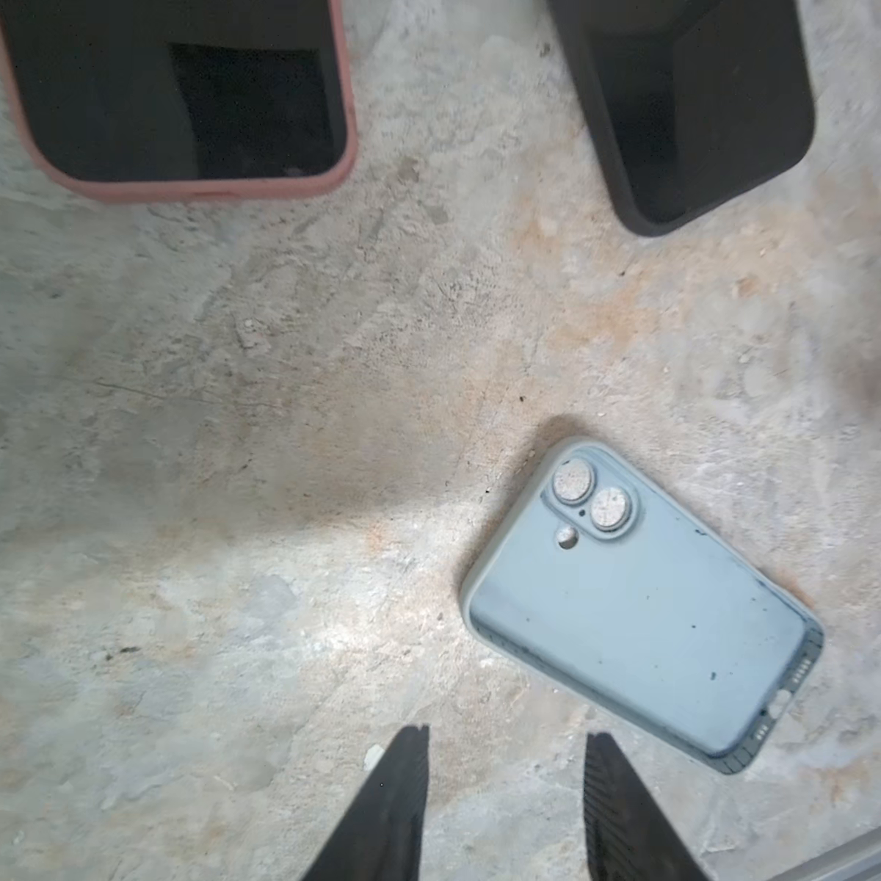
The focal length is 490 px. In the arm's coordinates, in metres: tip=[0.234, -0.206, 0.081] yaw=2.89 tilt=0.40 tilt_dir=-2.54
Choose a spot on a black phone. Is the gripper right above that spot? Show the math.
Black phone: at (691, 78)
Spot straight below the gripper: (441, 592)
Gap right in the image ≈ 0.077 m
Gap up in the image ≈ 0.150 m
Image right, in the arm's axes = (cos(yaw), sin(yaw)) = (cos(2.89), sin(2.89)) = (-0.969, 0.249)
Image up, in the arm's axes = (-sin(yaw), cos(yaw)) = (-0.249, -0.969)
Move = gap right · image right + gap up · image up = 0.077 · (-0.969, 0.249) + 0.150 · (-0.249, -0.969) = (-0.112, -0.126) m
New position = tip + move = (0.234, -0.206) + (-0.112, -0.126) = (0.122, -0.332) m
Length of the move = √((-0.112)² + (-0.126)²) = 0.169 m
Lined up (within 0.02 m)? 0.169 ≥ 0.02, so no
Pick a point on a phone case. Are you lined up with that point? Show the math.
Phone case: at (255, 188)
Spot straight below the gripper: (441, 592)
Gap right in the image ≈ -0.046 m
Gap up in the image ≈ 0.111 m
Image right, in the arm's axes = (cos(yaw), sin(yaw)) = (cos(2.89), sin(2.89)) = (-0.969, 0.249)
Image up, in the arm's axes = (-sin(yaw), cos(yaw)) = (-0.249, -0.969)
Move = gap right · image right + gap up · image up = -0.046 · (-0.969, 0.249) + 0.111 · (-0.249, -0.969) = (0.017, -0.119) m
New position = tip + move = (0.234, -0.206) + (0.017, -0.119) = (0.251, -0.325) m
Length of the move = √(0.017² + (-0.119)²) = 0.120 m
Lined up (within 0.02 m)? 0.120 ≥ 0.02, so no
